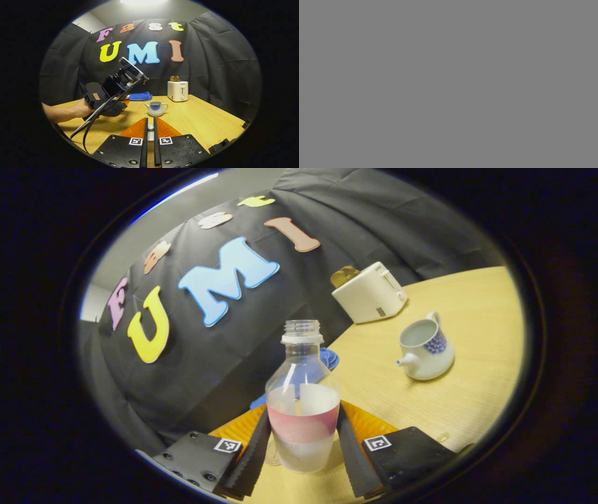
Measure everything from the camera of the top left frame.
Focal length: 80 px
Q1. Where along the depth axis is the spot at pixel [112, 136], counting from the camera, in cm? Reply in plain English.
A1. 6.1 cm.

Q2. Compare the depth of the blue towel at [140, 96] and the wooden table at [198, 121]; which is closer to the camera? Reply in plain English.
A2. It's the wooden table.

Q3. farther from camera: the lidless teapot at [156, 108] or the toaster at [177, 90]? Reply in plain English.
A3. The toaster, by depth.

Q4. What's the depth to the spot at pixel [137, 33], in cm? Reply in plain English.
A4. The spot at pixel [137, 33] sits about 71.6 cm away.

